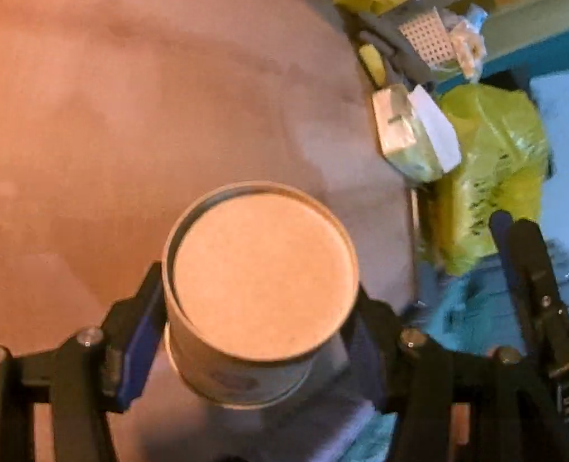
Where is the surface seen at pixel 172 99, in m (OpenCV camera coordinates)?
(-0.064, -0.075, 0.178)

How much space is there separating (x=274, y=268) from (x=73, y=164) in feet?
0.34

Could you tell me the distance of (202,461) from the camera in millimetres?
164

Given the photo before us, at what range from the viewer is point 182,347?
0.10 meters

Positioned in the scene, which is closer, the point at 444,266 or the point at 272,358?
the point at 272,358

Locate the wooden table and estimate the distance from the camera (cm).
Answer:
(28, 60), 11.0 cm

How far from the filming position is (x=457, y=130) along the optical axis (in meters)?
0.42

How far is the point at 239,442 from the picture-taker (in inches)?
7.41

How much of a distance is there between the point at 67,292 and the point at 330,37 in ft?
1.24

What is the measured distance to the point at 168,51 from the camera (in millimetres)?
178

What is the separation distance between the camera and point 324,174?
0.977ft

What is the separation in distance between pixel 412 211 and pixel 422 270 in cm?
8.6

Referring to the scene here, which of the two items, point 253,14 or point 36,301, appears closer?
point 36,301

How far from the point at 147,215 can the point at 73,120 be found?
0.06m

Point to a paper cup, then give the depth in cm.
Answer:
(259,283), 9.8 cm

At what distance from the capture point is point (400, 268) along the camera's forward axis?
16.13 inches

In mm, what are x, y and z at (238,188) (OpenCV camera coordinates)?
(-15, -14, 114)

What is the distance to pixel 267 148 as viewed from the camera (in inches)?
9.47

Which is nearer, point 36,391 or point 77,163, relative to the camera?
point 36,391
